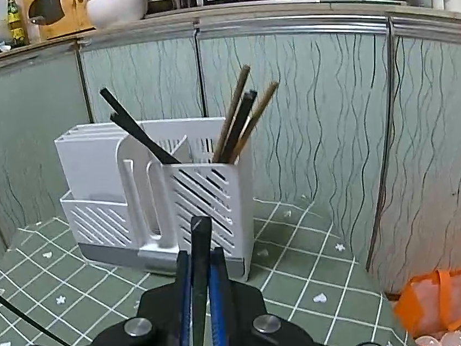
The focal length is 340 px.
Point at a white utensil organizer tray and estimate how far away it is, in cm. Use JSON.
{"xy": [127, 207], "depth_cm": 38.9}
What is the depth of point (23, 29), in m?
1.251
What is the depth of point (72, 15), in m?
1.147
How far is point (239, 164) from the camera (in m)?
0.334
